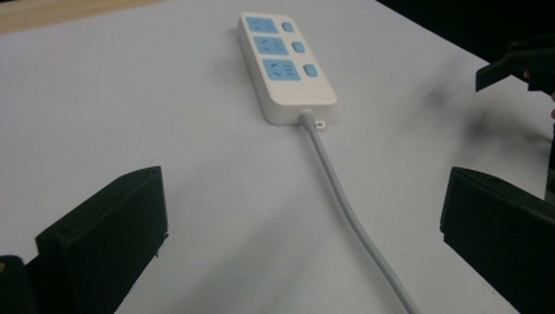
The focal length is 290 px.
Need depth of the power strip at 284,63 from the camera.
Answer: approximately 29.7 centimeters
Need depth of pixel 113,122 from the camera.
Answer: approximately 24.1 centimeters
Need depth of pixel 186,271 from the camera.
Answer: approximately 18.6 centimeters
